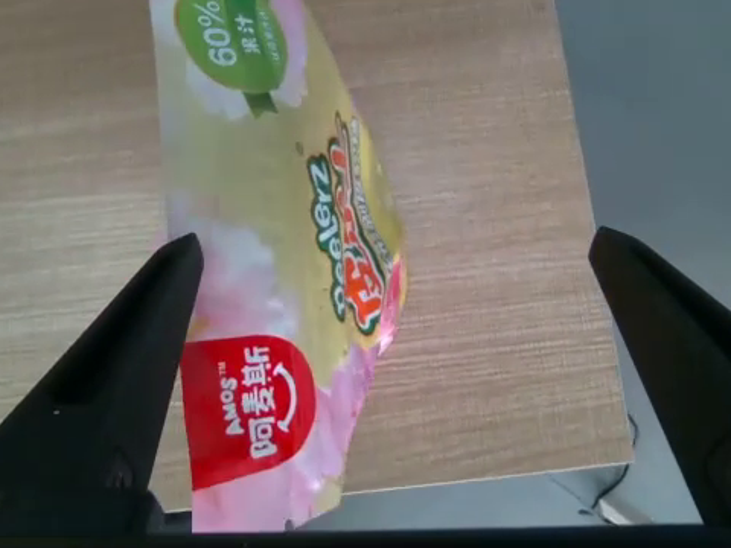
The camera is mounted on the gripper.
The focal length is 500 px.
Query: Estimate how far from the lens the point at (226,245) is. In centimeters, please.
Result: 12.8cm
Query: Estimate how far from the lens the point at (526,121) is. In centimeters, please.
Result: 32.3cm
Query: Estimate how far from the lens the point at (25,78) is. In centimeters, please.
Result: 31.5cm
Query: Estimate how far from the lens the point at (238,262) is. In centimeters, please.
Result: 12.9cm
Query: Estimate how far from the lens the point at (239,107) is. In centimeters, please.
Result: 13.4cm
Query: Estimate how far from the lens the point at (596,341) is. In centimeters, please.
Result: 31.0cm
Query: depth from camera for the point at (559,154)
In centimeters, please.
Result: 32.3cm
